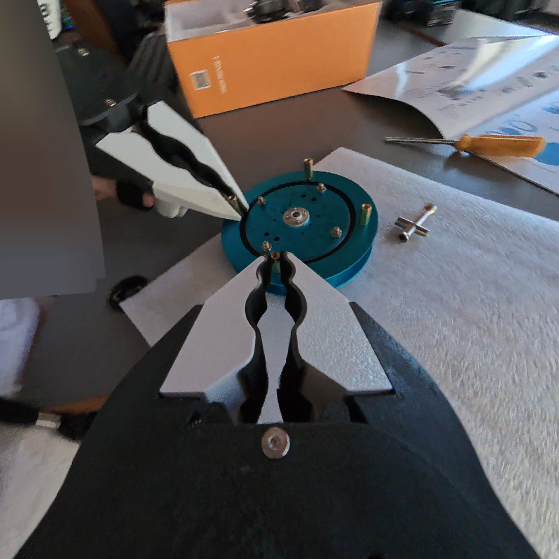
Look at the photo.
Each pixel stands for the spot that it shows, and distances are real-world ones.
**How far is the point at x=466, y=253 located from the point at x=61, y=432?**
Around 308 millimeters.

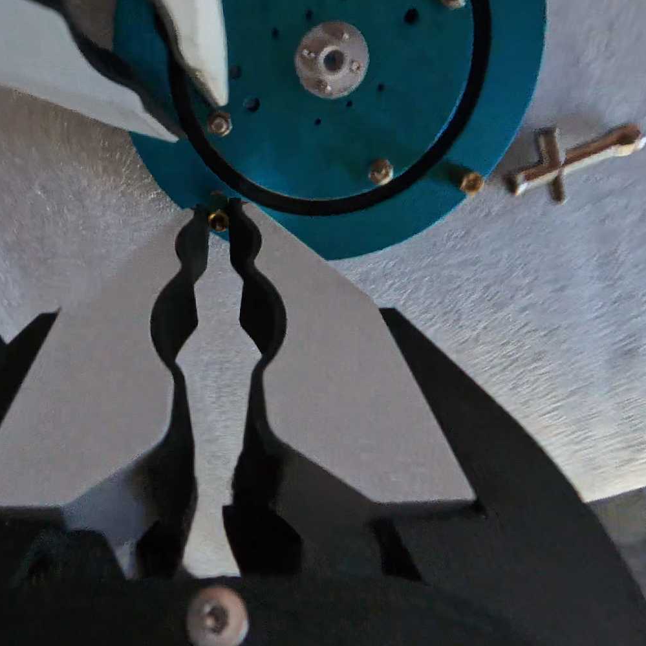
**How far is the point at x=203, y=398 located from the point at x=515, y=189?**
Around 139 millimeters.

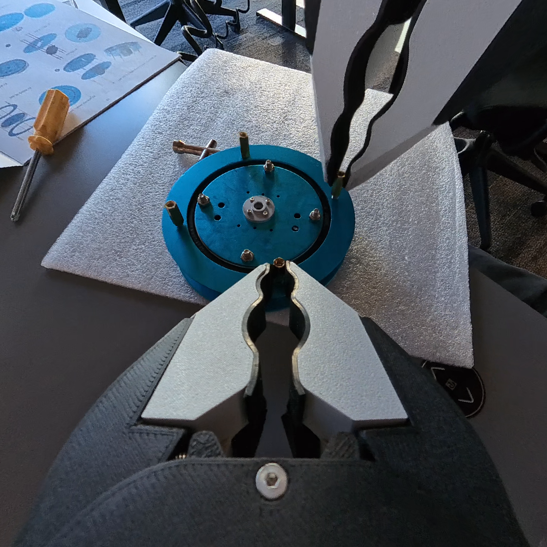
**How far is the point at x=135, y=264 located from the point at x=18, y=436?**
Around 112 millimeters.

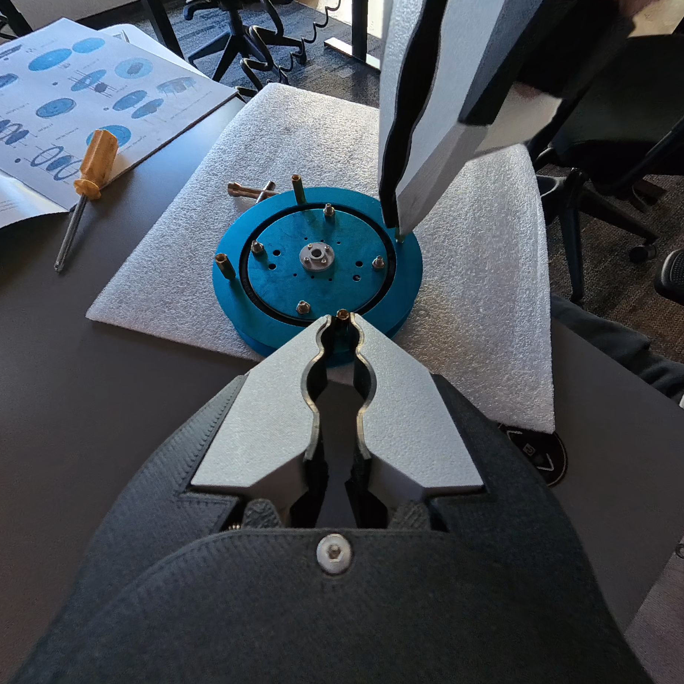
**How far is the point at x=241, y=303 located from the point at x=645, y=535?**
Around 219 millimeters.

